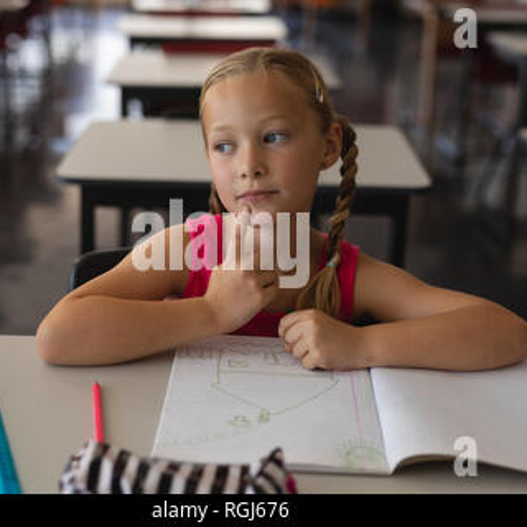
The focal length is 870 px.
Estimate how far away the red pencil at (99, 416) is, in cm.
91.4
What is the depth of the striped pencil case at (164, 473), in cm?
71.5
